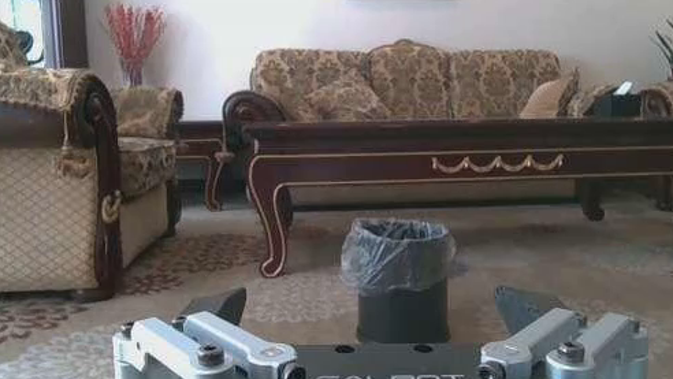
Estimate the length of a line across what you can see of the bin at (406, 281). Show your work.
Actual span ≈ 23.1 cm
Edge pixels: (346, 281), (446, 281)
Span in the image = 446 - 346 = 100 px
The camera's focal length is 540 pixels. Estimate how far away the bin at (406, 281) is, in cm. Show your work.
Distance = focal length * actual span / span in the image = 540 * 23.1 / 100 = 124.7 cm
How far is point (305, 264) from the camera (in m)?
1.947
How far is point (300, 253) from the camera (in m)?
2.102
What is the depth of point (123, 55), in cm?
349.3
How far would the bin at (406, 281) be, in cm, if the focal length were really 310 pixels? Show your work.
Distance = focal length * actual span / span in the image = 310 * 23.1 / 100 = 71.6 cm
